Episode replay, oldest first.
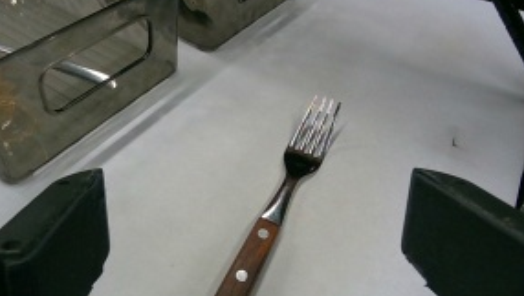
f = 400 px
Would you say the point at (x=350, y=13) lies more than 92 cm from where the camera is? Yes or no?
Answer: no
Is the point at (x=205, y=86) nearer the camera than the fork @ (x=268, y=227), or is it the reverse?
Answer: the fork @ (x=268, y=227)
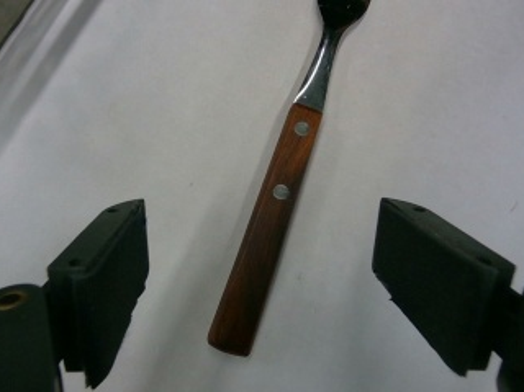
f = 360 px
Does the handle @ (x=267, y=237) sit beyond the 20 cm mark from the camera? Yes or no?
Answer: no
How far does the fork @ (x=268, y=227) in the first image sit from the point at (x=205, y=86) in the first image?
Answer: 13.4 cm
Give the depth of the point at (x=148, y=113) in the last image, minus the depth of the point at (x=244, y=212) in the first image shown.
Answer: -7.8 cm
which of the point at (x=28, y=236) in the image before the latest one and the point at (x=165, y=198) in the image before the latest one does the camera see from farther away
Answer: the point at (x=165, y=198) in the image before the latest one
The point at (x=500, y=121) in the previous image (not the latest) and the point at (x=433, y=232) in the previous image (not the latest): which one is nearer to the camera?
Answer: the point at (x=433, y=232) in the previous image (not the latest)
